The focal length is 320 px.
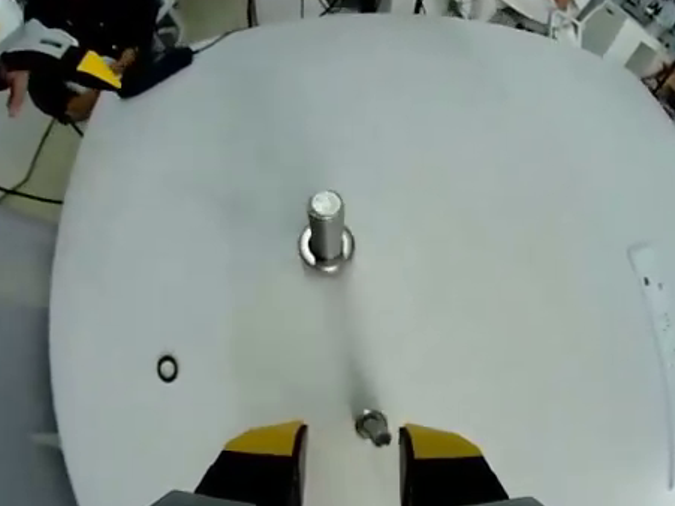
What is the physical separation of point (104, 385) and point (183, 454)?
0.277 feet

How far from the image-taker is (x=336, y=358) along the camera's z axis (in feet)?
0.631

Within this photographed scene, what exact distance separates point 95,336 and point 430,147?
324 mm

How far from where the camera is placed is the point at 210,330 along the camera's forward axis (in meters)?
0.198

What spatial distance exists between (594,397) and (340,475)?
21.1 cm

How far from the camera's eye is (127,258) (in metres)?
0.220

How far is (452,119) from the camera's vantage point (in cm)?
28.3

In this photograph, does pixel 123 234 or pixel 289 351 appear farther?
pixel 123 234

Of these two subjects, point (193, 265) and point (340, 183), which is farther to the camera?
point (340, 183)

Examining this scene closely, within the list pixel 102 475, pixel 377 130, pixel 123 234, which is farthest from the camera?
pixel 377 130

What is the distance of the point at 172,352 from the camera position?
7.53 inches

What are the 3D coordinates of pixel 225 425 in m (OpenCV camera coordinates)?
(-0.073, 0.109, 0.173)

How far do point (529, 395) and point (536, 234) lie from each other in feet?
0.434

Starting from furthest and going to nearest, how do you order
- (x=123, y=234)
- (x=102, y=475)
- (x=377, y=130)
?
1. (x=377, y=130)
2. (x=123, y=234)
3. (x=102, y=475)

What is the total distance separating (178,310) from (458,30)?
20.38 inches

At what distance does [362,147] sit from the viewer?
262mm

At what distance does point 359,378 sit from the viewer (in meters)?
0.187

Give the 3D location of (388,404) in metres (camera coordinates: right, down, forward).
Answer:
(0.032, 0.094, 0.180)

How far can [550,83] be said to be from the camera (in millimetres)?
339

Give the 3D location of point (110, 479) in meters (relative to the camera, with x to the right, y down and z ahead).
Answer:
(-0.176, 0.164, 0.148)

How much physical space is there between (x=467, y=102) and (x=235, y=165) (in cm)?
24.4

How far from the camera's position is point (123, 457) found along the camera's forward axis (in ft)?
0.516

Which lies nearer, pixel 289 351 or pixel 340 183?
pixel 289 351
